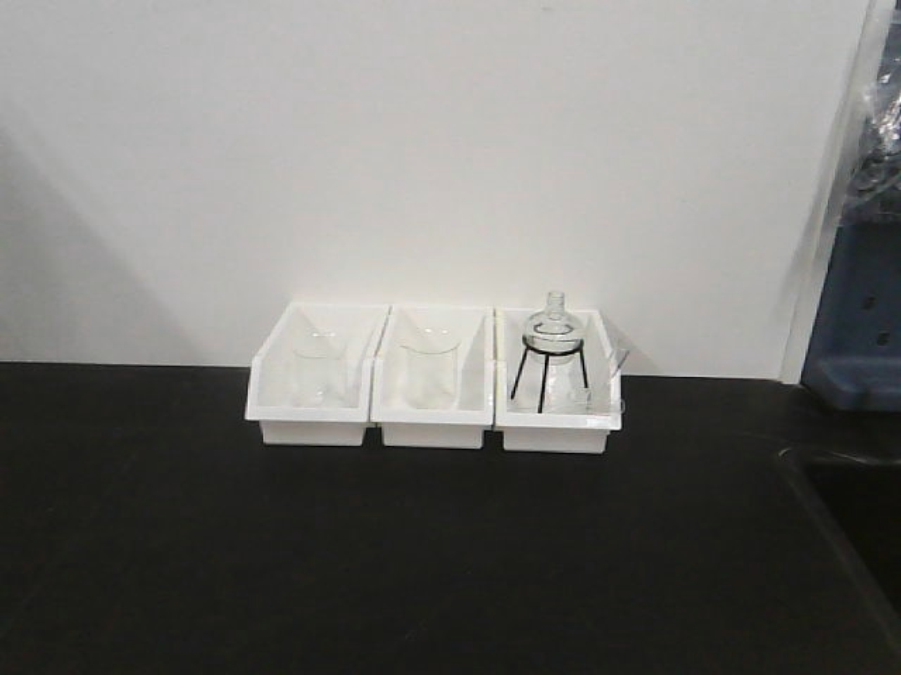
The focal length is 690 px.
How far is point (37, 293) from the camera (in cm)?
107.5
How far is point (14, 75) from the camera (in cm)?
93.9
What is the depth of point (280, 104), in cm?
94.9
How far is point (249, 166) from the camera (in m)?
0.983
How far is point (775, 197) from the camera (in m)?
0.970
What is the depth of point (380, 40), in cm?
90.5
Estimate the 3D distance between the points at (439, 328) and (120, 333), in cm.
51.4
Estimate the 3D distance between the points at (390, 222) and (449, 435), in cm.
32.5
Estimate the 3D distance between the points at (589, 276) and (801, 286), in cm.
30.8
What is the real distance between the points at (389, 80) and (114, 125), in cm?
39.4
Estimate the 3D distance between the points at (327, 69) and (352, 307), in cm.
33.8
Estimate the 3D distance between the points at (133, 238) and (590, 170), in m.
0.682
